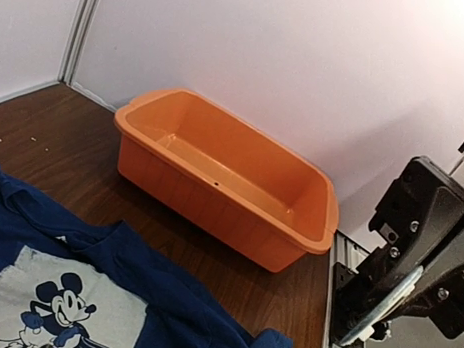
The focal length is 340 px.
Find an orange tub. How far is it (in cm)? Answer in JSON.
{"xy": [230, 198], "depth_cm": 44.7}
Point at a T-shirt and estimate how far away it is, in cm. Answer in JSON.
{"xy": [3, 278], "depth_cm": 30.9}
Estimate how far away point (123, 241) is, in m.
0.42
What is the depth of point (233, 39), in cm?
62.1
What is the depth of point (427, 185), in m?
0.16
